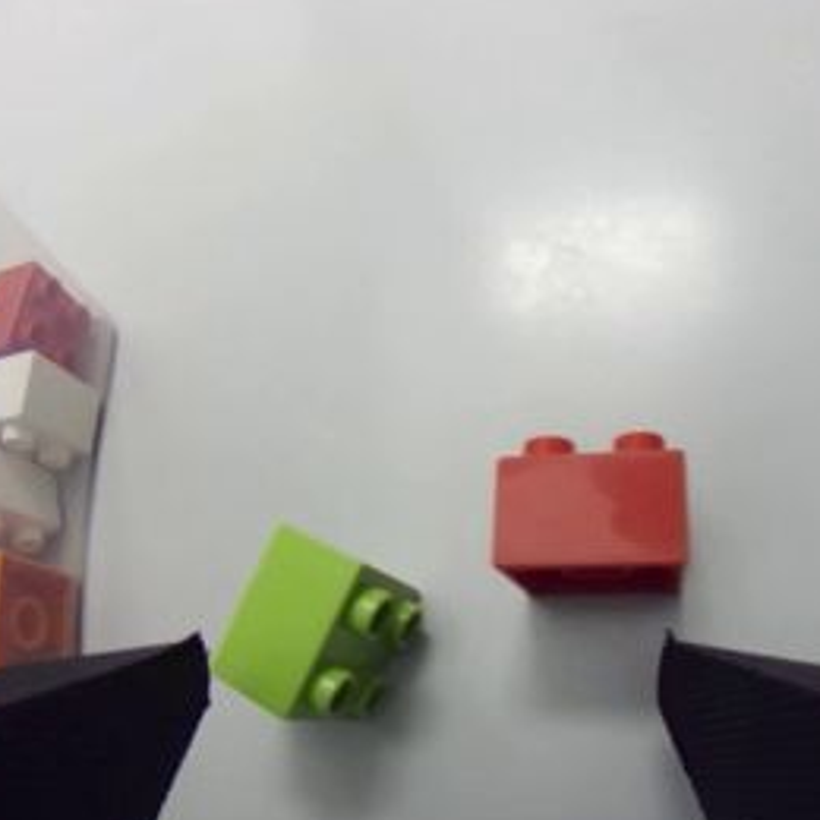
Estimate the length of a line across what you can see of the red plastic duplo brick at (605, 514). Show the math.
Actual span ≈ 3.2 cm
Endpoints: (493, 514), (685, 514)
Span in the image = 685 − 493 = 192 px
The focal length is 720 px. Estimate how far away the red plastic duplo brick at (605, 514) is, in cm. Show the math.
Distance from the camera = focal length × actual span ÷ span in the image = 720 × 3.2 ÷ 192 = 12.0 cm
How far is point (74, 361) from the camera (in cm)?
18.5
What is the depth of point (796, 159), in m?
0.154
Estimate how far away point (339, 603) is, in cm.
12.2
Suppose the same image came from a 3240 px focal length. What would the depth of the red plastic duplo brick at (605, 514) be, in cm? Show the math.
Distance from the camera = focal length × actual span ÷ span in the image = 3240 × 3.2 ÷ 192 = 54.0 cm
